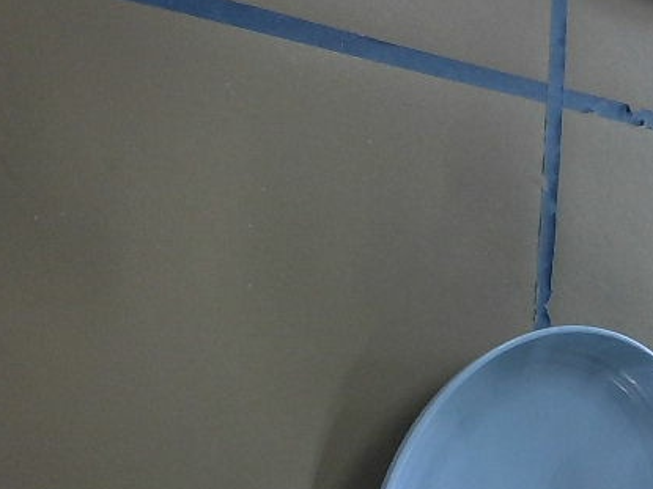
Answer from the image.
<question>Which is nearer to the camera, would you say: pixel (51, 395) or pixel (386, 393)? Answer in JSON.</question>
<answer>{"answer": "pixel (51, 395)"}</answer>
<question>Which is nearer to the camera, would you say: pixel (96, 337) or pixel (464, 365)? Answer in JSON.</question>
<answer>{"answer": "pixel (96, 337)"}</answer>
<question>So how far away from us is pixel (315, 202) in this picture (centimetres)? Round it. Answer in JSON.</question>
<answer>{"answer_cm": 30}</answer>
<question>Pixel (551, 392) or pixel (51, 222): which one is nearer the camera? Answer in JSON.</question>
<answer>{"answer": "pixel (51, 222)"}</answer>
